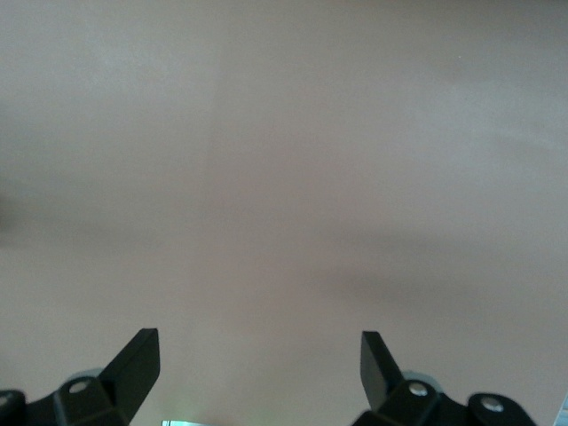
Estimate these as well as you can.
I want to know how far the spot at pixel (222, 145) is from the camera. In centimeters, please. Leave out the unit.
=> 53.7
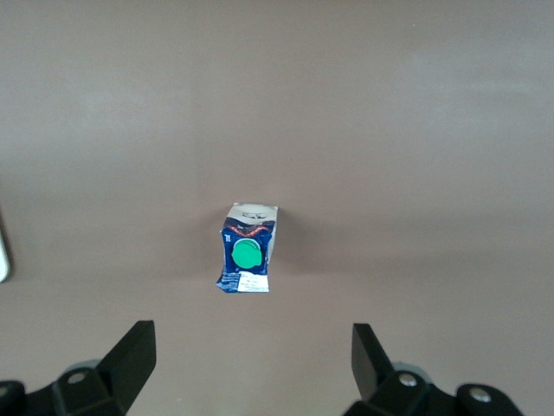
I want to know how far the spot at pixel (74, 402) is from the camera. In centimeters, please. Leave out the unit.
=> 9.6
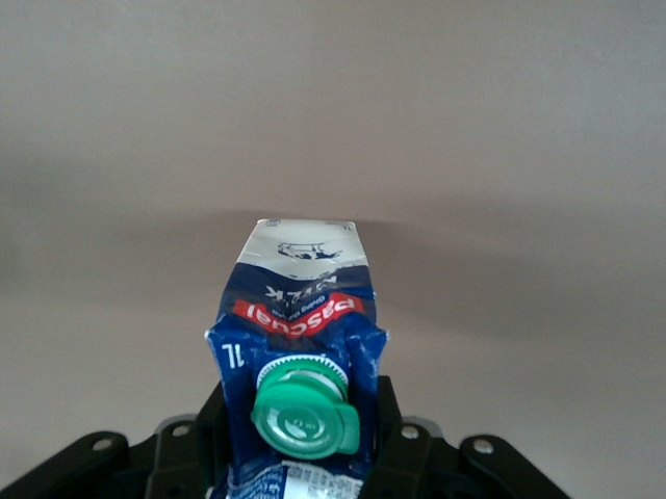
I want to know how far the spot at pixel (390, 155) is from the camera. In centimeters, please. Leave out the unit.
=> 38.0
